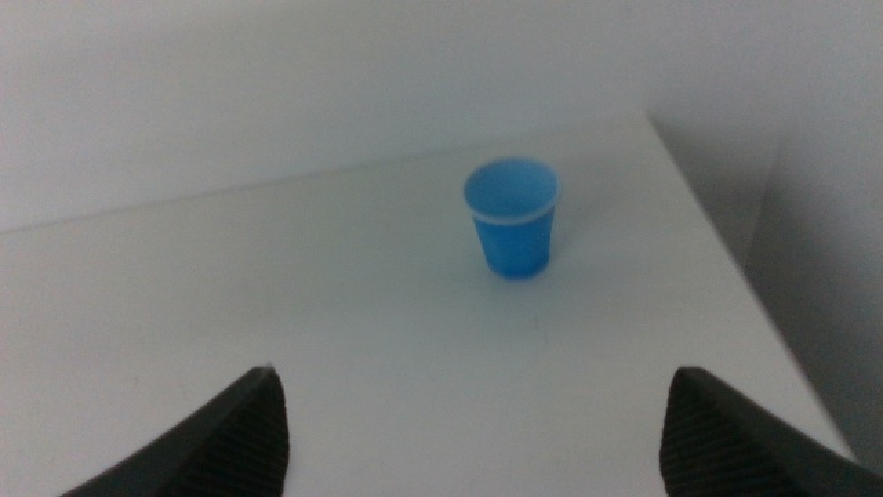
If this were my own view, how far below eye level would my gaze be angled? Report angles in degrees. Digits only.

44

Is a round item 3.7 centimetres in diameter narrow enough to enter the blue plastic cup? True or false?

True

